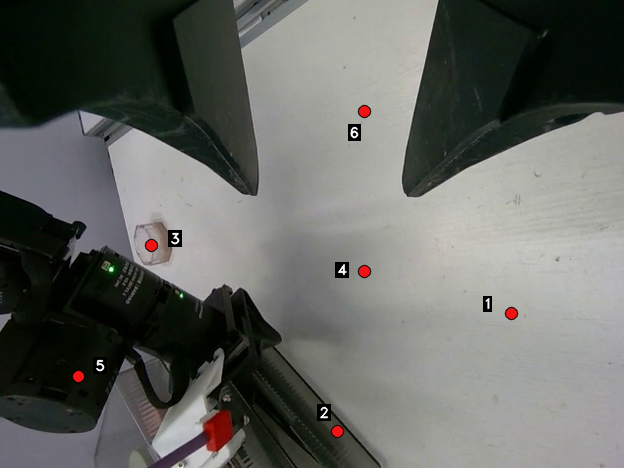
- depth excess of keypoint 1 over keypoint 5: 5cm
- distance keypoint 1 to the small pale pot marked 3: 49cm
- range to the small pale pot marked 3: 57cm
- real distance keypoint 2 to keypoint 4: 19cm
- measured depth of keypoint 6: 32cm
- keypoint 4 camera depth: 35cm
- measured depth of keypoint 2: 41cm
